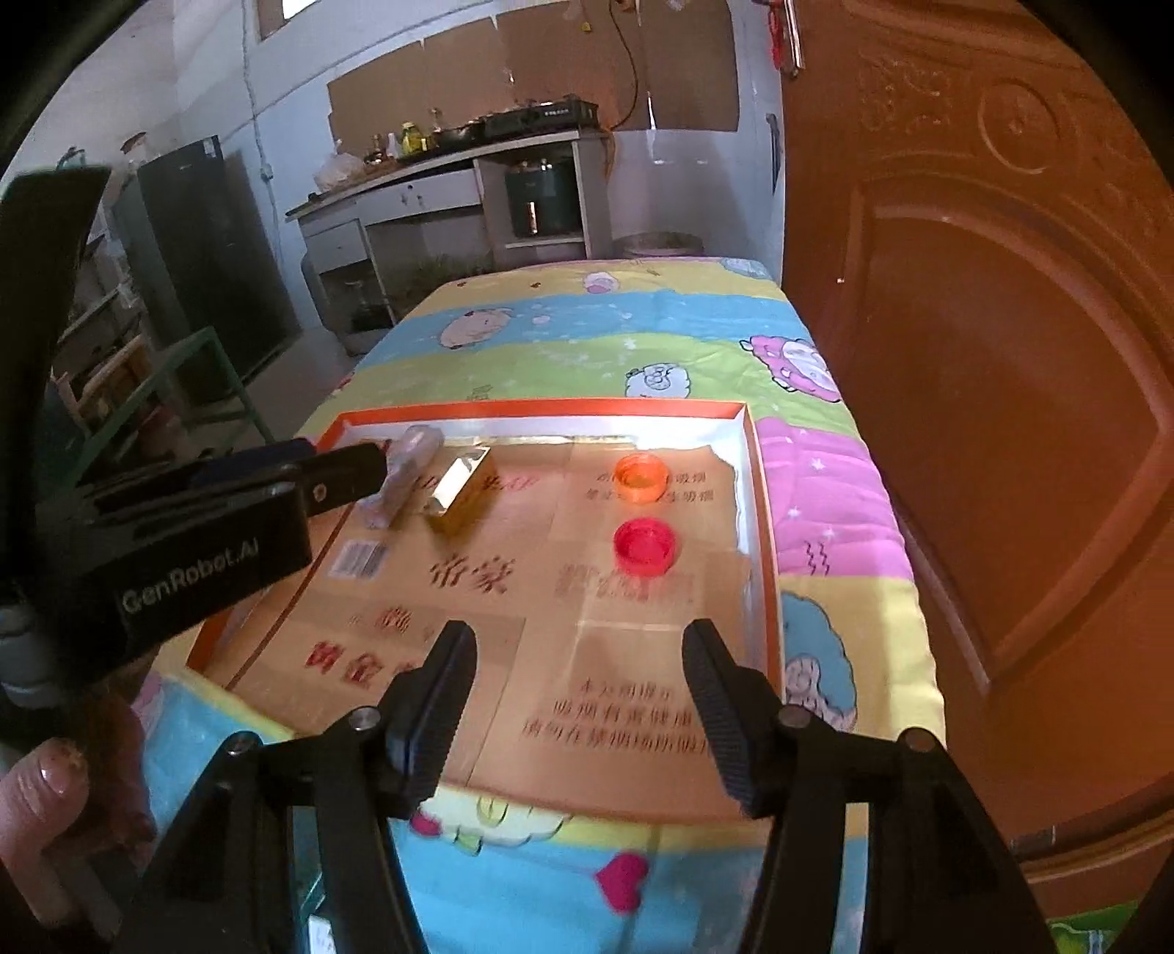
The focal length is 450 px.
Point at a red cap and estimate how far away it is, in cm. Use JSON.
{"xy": [646, 544], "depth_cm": 22.1}
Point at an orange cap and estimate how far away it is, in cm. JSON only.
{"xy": [642, 475], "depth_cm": 25.8}
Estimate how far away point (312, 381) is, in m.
1.72
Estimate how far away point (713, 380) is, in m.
0.33
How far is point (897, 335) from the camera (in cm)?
40.5
